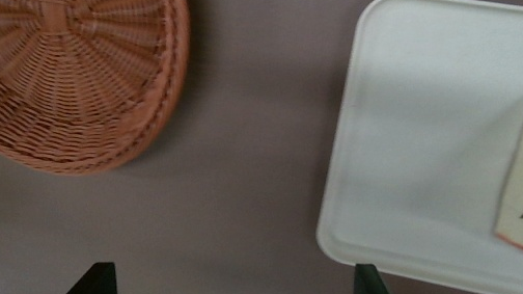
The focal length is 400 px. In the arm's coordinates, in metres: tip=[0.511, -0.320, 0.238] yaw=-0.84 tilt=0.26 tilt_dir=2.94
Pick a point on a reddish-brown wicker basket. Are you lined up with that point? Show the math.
Reddish-brown wicker basket: at (61, 20)
Going straight down, the gripper lands at: (305, 118)
Offset right in the picture ≈ -0.234 m
Offset up in the picture ≈ 0.090 m
Picture right, in the arm's axes = (cos(yaw), sin(yaw)) = (cos(-0.84), sin(-0.84)) = (0.667, -0.745)
Picture up, in the arm's axes = (-sin(yaw), cos(yaw)) = (0.745, 0.667)
Move = offset right · picture right + offset up · picture up = -0.234 · (0.667, -0.745) + 0.090 · (0.745, 0.667) = (-0.089, 0.234) m
Goal = tip + move = (0.511, -0.320) + (-0.089, 0.234) = (0.422, -0.086) m
Length of the move = √((-0.089)² + 0.234²) = 0.250 m
Lined up (within 0.02 m)? 0.250 ≥ 0.02, so no
